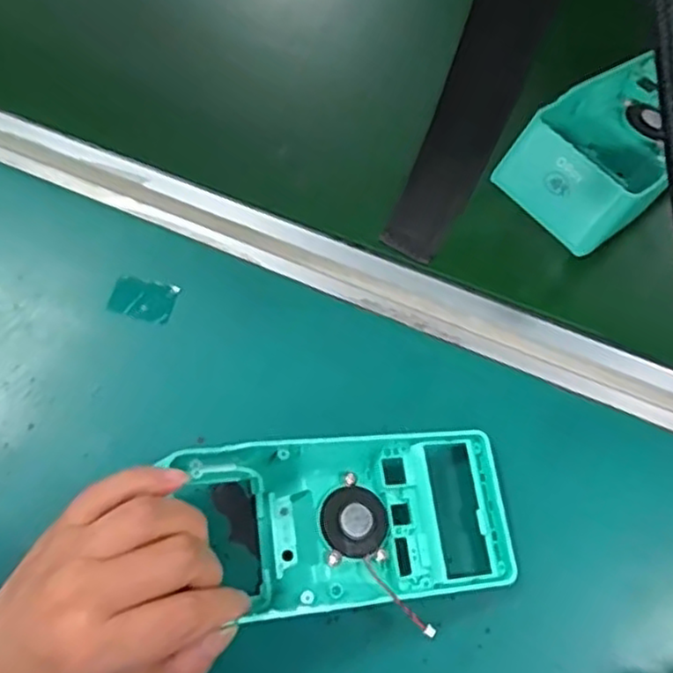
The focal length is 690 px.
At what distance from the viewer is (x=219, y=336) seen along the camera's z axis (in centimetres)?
41.4

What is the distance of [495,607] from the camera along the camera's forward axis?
1.152 ft

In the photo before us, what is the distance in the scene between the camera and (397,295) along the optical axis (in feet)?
1.38

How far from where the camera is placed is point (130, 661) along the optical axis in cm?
27.3

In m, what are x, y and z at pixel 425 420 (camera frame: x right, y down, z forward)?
(0.052, 0.048, 0.398)

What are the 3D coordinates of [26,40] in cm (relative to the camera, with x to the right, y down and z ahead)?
(-43.4, -41.6, 97.0)

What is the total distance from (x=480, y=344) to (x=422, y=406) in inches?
2.04

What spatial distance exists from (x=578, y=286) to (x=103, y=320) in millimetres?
289

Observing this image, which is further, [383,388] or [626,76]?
[626,76]

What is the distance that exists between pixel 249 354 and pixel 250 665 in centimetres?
16.7

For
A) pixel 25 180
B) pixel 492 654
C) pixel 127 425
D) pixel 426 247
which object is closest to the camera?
pixel 426 247

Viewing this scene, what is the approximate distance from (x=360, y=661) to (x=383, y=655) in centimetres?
1.2

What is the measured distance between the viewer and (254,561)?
14.22 inches

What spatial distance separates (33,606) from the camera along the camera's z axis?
0.943 feet

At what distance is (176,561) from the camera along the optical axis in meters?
0.29

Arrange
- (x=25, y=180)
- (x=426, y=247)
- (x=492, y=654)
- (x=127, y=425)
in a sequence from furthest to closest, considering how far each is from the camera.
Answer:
1. (x=25, y=180)
2. (x=127, y=425)
3. (x=492, y=654)
4. (x=426, y=247)

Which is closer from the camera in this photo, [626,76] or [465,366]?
[465,366]

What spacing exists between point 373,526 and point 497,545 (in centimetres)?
6.6

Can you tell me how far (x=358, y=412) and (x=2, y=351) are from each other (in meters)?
0.21

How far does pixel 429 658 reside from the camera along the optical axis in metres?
0.34

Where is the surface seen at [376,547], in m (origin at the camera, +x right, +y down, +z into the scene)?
(0.020, 0.106, 0.348)

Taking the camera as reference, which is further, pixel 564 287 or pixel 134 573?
pixel 564 287

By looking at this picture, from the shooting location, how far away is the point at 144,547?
0.950 ft
